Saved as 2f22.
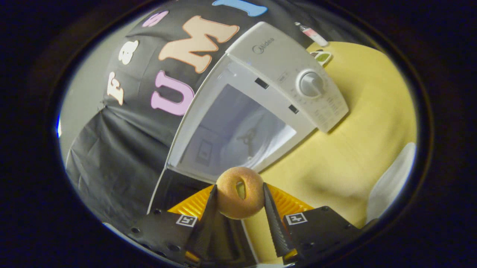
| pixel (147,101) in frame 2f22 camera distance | 53.5 cm |
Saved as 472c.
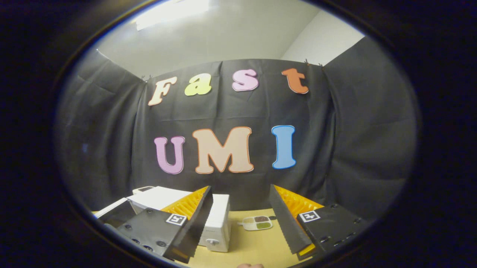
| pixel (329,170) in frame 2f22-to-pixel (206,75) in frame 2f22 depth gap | 35.2 cm |
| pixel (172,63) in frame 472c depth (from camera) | 155.6 cm |
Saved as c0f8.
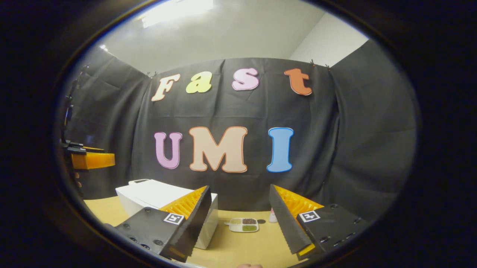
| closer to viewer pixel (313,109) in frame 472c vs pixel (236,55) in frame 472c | pixel (313,109) in frame 472c |
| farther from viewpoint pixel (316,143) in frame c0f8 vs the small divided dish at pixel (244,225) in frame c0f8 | pixel (316,143) in frame c0f8 |
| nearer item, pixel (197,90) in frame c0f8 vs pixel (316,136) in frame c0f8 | pixel (316,136) in frame c0f8 |
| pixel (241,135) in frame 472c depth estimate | 71.1 cm |
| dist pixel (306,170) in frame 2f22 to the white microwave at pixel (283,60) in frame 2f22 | 21.8 cm |
